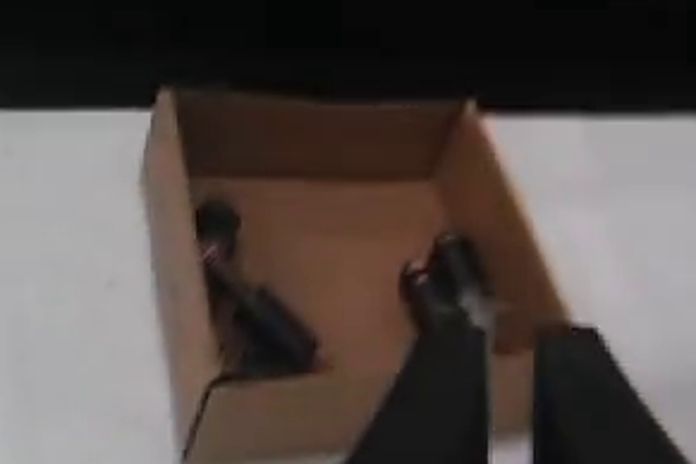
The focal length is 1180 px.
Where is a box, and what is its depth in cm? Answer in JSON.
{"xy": [343, 190], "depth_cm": 60.1}
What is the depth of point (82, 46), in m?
0.60
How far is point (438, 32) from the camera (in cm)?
68.7
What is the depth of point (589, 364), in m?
0.11
